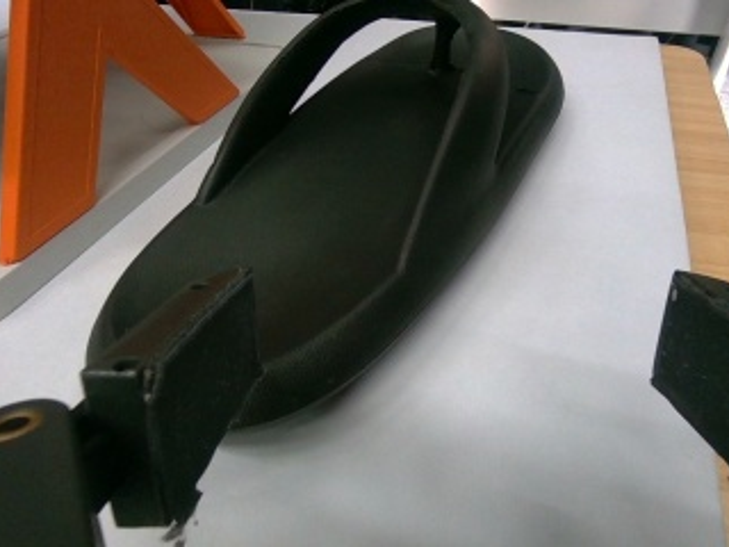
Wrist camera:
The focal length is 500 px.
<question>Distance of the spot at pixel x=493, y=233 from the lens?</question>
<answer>Around 19.5 centimeters</answer>
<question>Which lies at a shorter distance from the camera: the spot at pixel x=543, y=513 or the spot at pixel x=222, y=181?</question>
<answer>The spot at pixel x=543, y=513</answer>
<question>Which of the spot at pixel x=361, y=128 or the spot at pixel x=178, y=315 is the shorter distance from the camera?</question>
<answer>The spot at pixel x=178, y=315</answer>
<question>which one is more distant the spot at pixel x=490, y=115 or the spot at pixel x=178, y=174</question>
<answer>The spot at pixel x=178, y=174</answer>
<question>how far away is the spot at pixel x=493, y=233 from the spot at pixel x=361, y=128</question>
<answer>Around 7.6 centimeters</answer>
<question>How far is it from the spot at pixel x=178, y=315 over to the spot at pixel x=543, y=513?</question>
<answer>Around 9.7 centimeters</answer>
